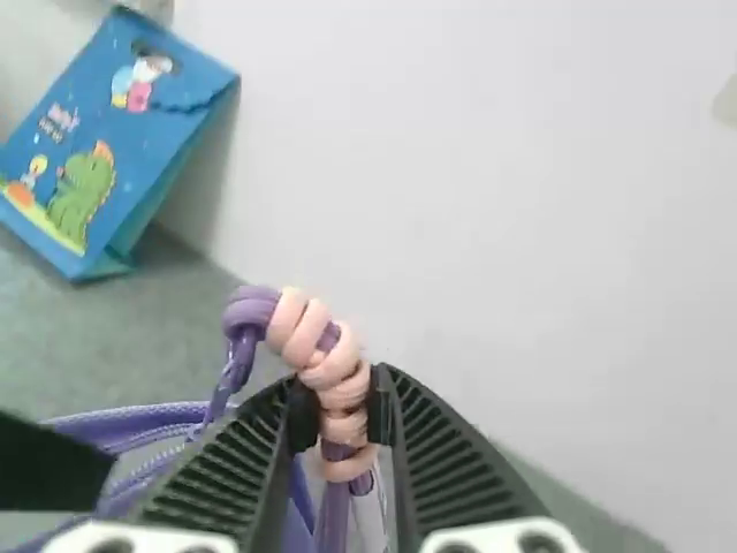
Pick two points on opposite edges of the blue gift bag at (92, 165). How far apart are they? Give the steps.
Physical size: about 27.0 cm
Endpoints: (40, 253), (171, 33)
Size in pixels = sqrt((171 - 40)^2 + (253 - 33)^2) = 256 px
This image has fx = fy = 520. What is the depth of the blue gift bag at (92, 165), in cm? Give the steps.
Distance from the camera = focal length * physical size / size in pixels = 520 * 27.0 / 256 = 54.8 cm
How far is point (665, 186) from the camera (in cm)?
38.9
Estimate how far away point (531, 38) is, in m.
0.410
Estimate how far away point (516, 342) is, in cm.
47.8
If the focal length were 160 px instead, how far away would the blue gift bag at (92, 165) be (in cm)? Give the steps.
Distance from the camera = focal length * physical size / size in pixels = 160 * 27.0 / 256 = 16.9 cm
